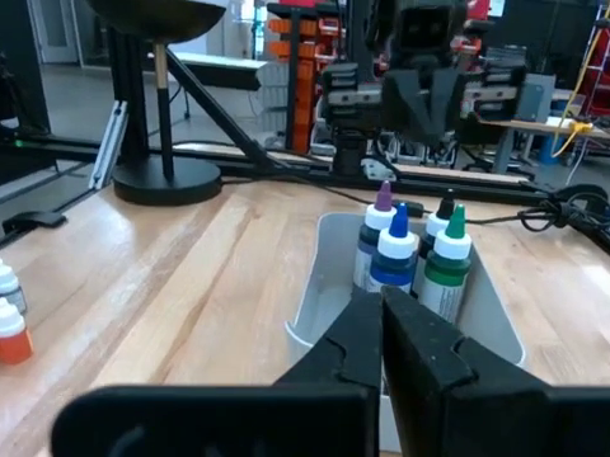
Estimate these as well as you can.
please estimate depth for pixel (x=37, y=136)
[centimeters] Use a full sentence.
The distance between the lens and pixel (x=37, y=136) is 74.9 centimeters.
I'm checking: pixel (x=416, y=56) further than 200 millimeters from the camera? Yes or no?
Yes.
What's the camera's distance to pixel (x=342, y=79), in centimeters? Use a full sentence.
In this image, the depth of pixel (x=342, y=79) is roughly 38.6 centimeters.
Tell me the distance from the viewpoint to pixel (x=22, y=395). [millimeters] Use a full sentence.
The distance between the lens and pixel (x=22, y=395) is 283 millimeters.
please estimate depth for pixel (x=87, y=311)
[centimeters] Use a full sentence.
In camera coordinates, pixel (x=87, y=311) has a depth of 36.7 centimeters.
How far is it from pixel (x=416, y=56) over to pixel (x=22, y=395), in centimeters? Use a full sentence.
Pixel (x=22, y=395) lies at a distance from pixel (x=416, y=56) of about 39.9 centimeters.
